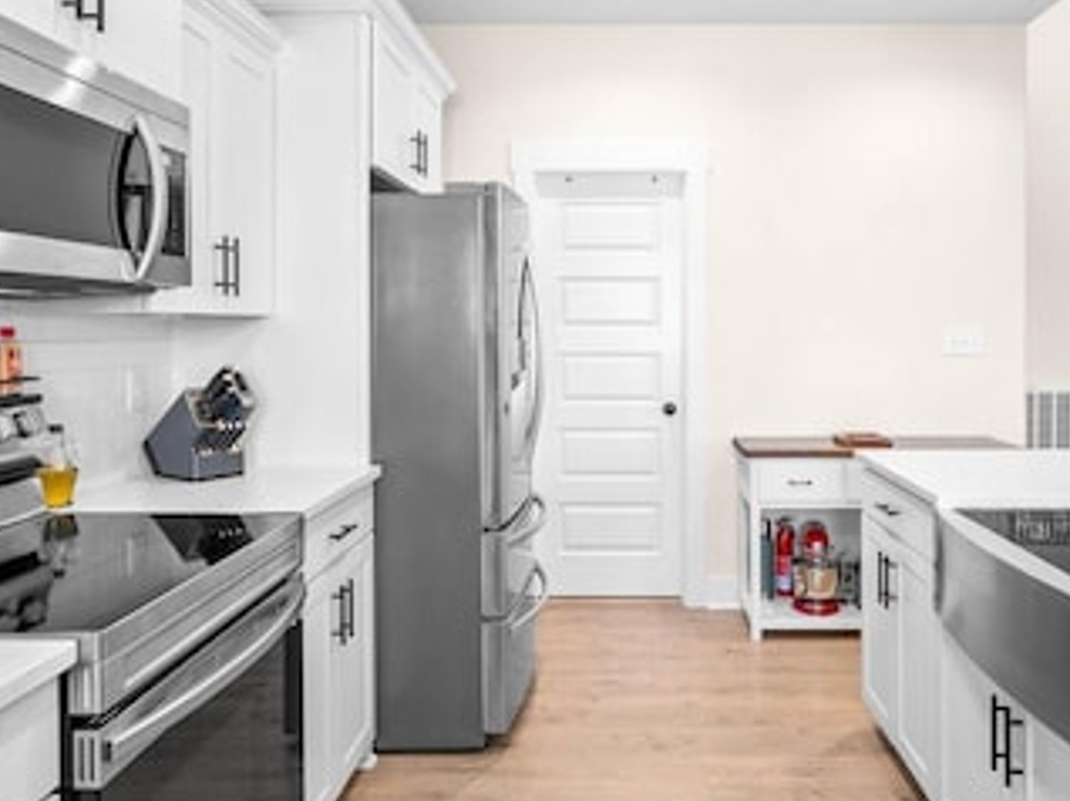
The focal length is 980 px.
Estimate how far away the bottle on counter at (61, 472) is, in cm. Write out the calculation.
Opposite edges: (61, 424), (51, 510)
Real size ~ 19.6 cm
Size in the image = sqrt((61 - 51)**2 + (510 - 424)**2) = 87 px
Depth = focal length * real size / size in the image = 980 * 19.6 / 87 = 220.8 cm
